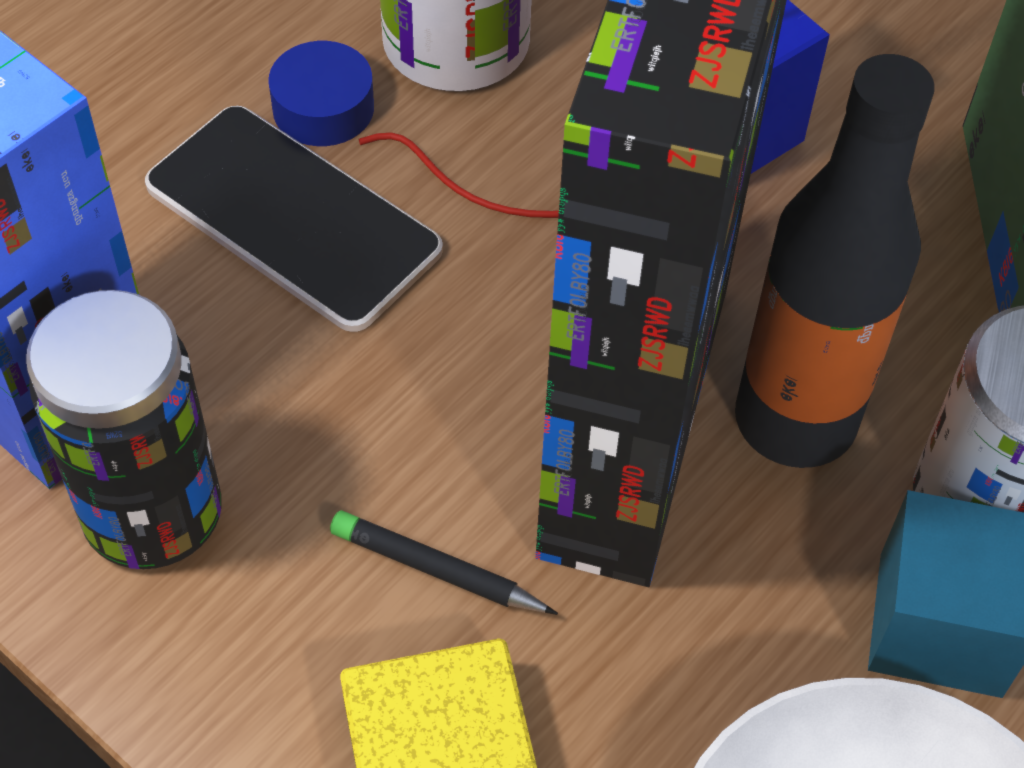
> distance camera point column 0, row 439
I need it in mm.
about 815 millimeters
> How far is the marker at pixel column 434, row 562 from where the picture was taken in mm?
about 782 millimeters
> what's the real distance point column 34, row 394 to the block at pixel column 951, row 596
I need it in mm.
about 385 millimeters
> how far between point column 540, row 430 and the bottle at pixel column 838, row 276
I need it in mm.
about 187 millimeters
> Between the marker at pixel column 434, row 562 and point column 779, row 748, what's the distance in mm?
about 173 millimeters
